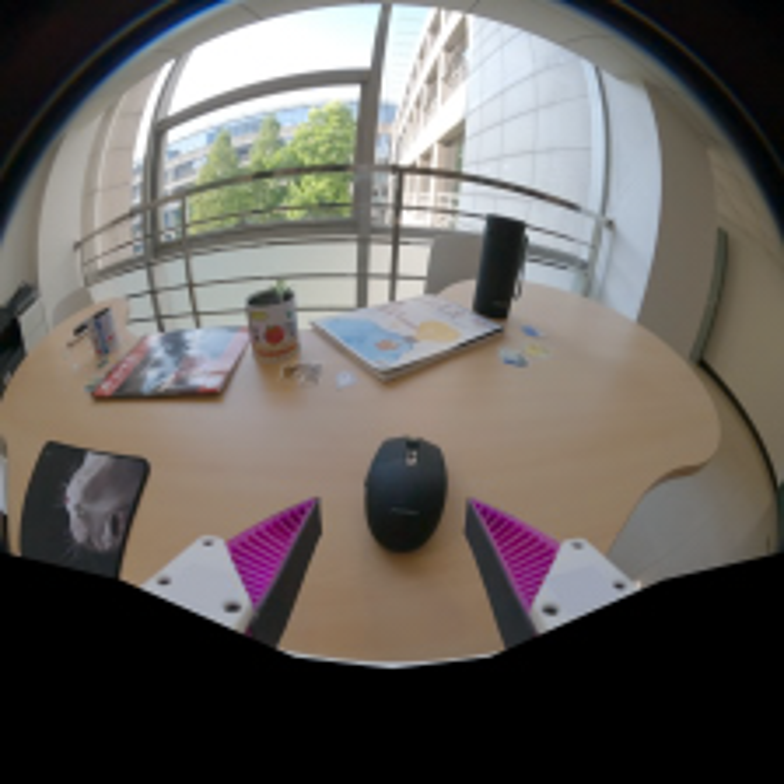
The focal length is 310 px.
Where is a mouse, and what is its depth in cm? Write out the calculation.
Location: (407, 477)
Edge pixels: (365, 495), (446, 495)
Apparent size = 446 - 365 = 81 px
Real size ≈ 6.0 cm
Depth = focal length * real size / apparent size = 310 * 6.0 / 81 = 23.0 cm
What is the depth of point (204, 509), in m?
0.215
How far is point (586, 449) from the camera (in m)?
0.302
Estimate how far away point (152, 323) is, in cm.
173.6
